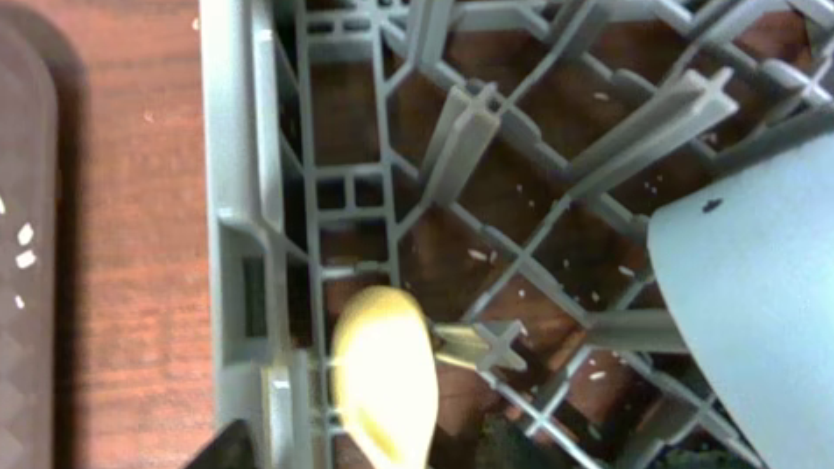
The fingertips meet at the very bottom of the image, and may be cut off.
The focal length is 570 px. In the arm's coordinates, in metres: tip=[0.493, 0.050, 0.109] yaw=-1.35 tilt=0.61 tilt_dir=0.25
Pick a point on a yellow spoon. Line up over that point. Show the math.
Yellow spoon: at (389, 382)
Spot straight below the gripper: (363, 420)
Gap right in the image: about 0.008 m
Gap up in the image: about 0.012 m
Image right, in the arm's axes = (cos(yaw), sin(yaw)) = (cos(-1.35), sin(-1.35)) = (0.219, -0.976)
Image up, in the arm's axes = (-sin(yaw), cos(yaw)) = (0.976, 0.219)
Move = gap right * image right + gap up * image up = 0.008 * (0.219, -0.976) + 0.012 * (0.976, 0.219) = (0.013, -0.005) m
Goal = tip + move = (0.493, 0.050) + (0.013, -0.005) = (0.506, 0.045) m
Length of the move = sqrt(0.013^2 + (-0.005)^2) = 0.014 m
Lined up to begin with (within 0.02 m)? 0.014 < 0.02, so yes
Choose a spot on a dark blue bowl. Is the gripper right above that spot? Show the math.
Dark blue bowl: at (817, 312)
Spot straight below the gripper: (363, 420)
Gap right in the image: about 0.090 m
Gap up in the image: about 0.027 m
Image right, in the arm's axes = (cos(yaw), sin(yaw)) = (cos(-1.35), sin(-1.35)) = (0.219, -0.976)
Image up, in the arm's axes = (-sin(yaw), cos(yaw)) = (0.976, 0.219)
Move = gap right * image right + gap up * image up = 0.090 * (0.219, -0.976) + 0.027 * (0.976, 0.219) = (0.046, -0.082) m
Goal = tip + move = (0.493, 0.050) + (0.046, -0.082) = (0.539, -0.032) m
Length of the move = sqrt(0.046^2 + (-0.082)^2) = 0.094 m
Lined up (within 0.02 m)? 0.094 >= 0.02, so no
